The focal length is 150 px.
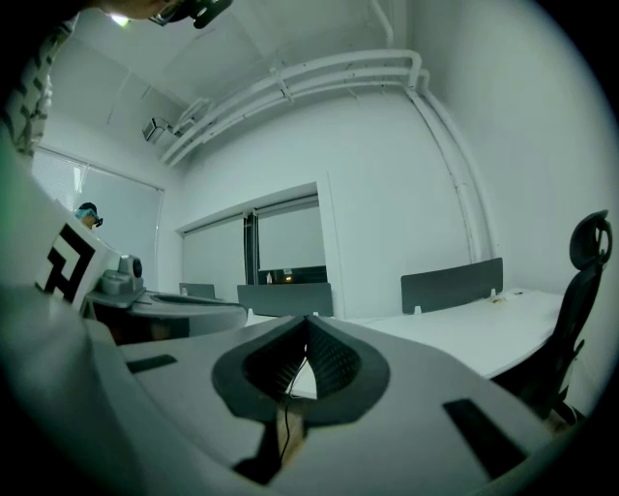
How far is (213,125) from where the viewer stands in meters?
1.277

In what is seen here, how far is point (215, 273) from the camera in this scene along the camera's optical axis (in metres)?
1.508

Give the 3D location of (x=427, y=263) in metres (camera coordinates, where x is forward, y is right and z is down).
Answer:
(0.813, 0.788, 0.111)

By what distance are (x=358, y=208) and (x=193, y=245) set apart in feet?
6.700

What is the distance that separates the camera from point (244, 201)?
130.4 centimetres

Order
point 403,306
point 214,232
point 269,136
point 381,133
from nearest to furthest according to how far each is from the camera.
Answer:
point 403,306 → point 381,133 → point 269,136 → point 214,232

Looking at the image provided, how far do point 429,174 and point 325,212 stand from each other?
0.853m

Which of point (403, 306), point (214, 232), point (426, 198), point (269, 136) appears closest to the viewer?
point (403, 306)

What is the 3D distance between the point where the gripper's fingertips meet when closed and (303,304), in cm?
90.6

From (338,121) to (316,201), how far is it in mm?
796

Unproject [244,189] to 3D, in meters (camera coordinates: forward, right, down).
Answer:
(1.326, -0.633, -0.558)

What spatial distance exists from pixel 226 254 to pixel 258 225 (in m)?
0.486

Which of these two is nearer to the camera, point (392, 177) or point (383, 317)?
point (383, 317)

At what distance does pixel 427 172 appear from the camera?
2.799 feet

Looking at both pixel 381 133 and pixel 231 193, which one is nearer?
pixel 381 133

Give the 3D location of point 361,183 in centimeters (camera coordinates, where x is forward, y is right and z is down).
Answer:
(99.9, 38.6, -46.0)

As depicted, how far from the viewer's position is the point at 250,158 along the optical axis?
1.357m

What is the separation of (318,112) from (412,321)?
1.892 metres

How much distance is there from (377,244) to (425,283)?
0.381 m

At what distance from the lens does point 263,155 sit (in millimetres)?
1309

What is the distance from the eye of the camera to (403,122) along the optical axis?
0.925m

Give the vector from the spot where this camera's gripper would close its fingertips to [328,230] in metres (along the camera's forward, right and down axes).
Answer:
(0.917, 0.145, -0.167)

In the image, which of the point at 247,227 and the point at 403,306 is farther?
the point at 247,227

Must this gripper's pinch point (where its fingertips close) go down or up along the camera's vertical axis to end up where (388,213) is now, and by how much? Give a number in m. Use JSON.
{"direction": "up", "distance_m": 0.276}

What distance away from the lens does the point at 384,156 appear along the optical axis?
96.0 cm

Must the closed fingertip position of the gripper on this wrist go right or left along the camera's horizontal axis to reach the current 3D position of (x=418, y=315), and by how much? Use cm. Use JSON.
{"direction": "right", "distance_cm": 65.3}

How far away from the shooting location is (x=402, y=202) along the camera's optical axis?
0.898 metres
